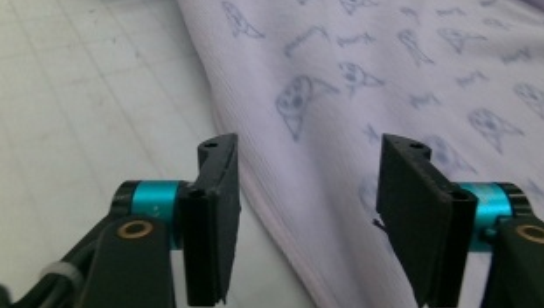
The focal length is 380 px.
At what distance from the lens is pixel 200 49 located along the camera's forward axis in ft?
0.56

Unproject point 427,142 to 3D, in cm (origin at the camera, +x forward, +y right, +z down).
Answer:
(17.5, 7.2, -0.5)

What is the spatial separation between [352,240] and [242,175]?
0.140ft

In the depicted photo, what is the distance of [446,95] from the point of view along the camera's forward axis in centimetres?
20.3

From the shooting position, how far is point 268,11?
199 millimetres

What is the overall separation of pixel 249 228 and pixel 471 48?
19.9 centimetres

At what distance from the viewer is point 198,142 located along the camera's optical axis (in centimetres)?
14.9

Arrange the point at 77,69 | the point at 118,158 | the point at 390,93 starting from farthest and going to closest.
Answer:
the point at 390,93
the point at 77,69
the point at 118,158

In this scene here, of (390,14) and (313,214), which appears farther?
(390,14)

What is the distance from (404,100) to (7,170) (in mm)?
169

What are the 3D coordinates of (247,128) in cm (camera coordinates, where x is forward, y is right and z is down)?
(14.3, -0.9, -1.0)

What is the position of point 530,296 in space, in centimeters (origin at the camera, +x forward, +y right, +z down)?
(5.7, 3.9, 2.1)

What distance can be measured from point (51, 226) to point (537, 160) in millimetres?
212

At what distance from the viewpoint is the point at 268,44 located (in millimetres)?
183

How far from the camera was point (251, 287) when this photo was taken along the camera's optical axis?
118 mm

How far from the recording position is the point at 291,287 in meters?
0.12

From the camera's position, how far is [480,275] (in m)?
0.12

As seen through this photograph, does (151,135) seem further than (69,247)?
Yes

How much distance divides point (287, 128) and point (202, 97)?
0.04 m

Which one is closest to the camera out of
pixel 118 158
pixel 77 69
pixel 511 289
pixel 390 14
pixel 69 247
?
pixel 511 289

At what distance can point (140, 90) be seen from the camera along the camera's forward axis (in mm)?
160

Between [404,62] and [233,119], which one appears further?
[404,62]

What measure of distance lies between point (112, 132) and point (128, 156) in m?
0.01
